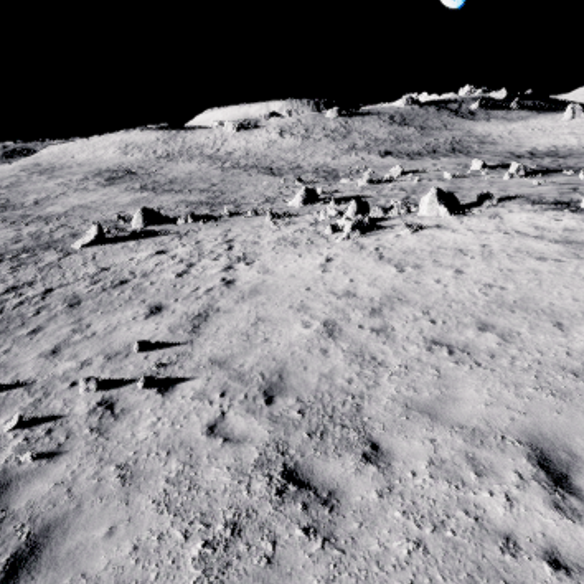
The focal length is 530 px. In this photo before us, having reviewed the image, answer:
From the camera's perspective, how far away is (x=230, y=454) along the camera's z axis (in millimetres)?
7262

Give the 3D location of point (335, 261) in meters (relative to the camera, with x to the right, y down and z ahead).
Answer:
(1.32, -1.01, 16.38)

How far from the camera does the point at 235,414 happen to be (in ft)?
26.9

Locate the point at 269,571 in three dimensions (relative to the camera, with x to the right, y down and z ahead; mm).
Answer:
(-229, 2640, 5382)

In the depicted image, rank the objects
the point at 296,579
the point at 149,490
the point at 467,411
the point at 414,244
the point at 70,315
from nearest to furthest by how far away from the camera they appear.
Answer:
the point at 296,579, the point at 149,490, the point at 467,411, the point at 70,315, the point at 414,244

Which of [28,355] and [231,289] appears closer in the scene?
[28,355]

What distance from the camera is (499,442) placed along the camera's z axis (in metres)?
6.78

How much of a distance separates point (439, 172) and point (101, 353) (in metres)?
42.6

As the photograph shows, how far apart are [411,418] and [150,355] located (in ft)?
18.8

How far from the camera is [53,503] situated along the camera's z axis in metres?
6.71

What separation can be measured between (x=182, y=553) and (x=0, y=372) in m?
7.63

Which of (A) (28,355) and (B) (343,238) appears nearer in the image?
(A) (28,355)

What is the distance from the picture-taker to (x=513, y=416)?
723 cm

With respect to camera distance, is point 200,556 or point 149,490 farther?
point 149,490

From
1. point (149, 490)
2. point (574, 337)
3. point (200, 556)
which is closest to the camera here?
point (200, 556)

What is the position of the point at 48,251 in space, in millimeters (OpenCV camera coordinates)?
(-12875, -2201, 27229)

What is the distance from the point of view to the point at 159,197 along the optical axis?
4885 cm

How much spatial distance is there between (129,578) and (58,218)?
3930 centimetres

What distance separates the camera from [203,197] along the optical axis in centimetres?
4638

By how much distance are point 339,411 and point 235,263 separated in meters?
11.3

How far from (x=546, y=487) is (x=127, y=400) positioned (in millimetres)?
6382

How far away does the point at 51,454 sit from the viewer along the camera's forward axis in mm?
7817

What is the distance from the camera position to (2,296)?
61.0 feet
